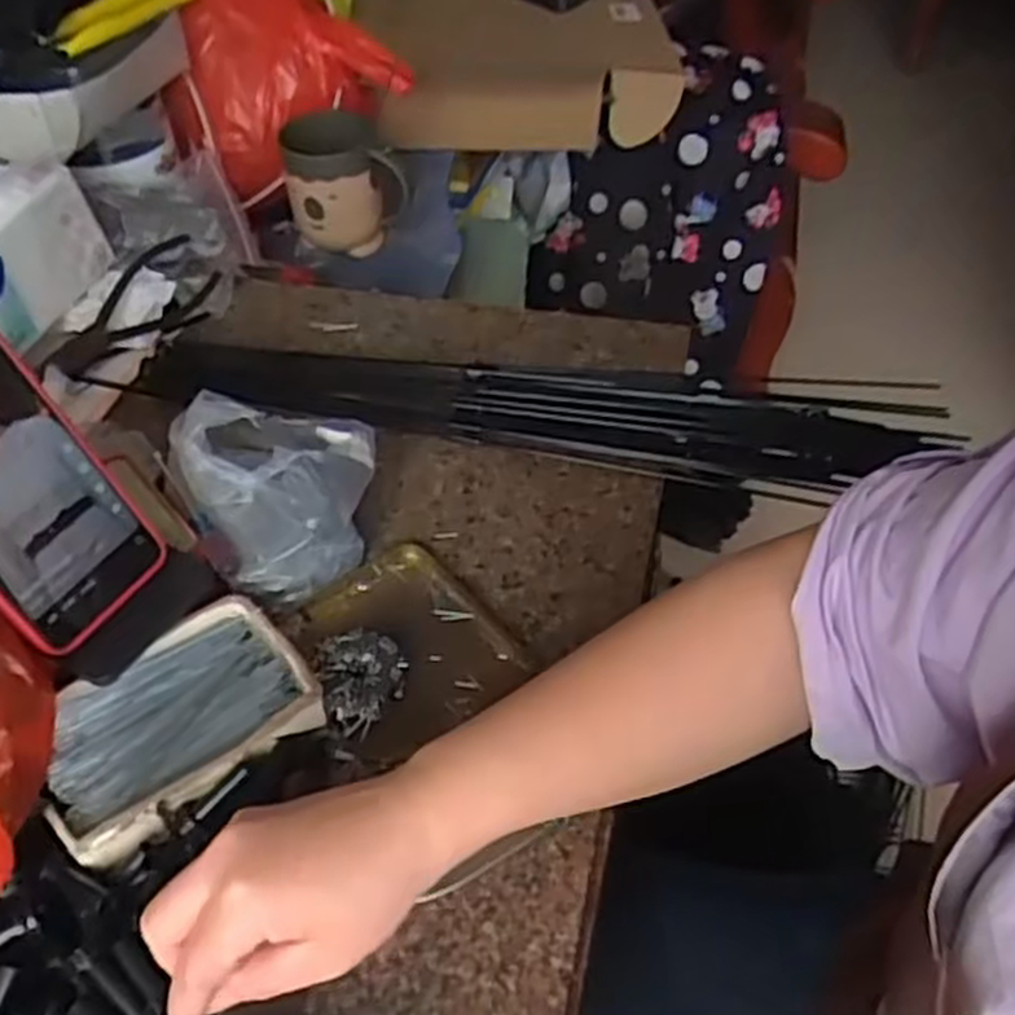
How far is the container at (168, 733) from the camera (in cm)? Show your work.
Edge pixels: (44, 812), (291, 643)
Physical size ≈ 14.3 cm
Size in pixels = √((291 − 44)² + (812 − 643)²) = 299 px
Focal length ≈ 1000 px
Distance = focal length × physical size / size in pixels = 1000 × 14.3 / 299 = 47.8 cm
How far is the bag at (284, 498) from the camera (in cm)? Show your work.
Edge pixels: (273, 414), (274, 606)
Physical size ≈ 11.1 cm
Size in pixels = √((274 − 273)² + (606 − 414)²) = 192 px
Distance = focal length × physical size / size in pixels = 1000 × 11.1 / 192 = 57.8 cm
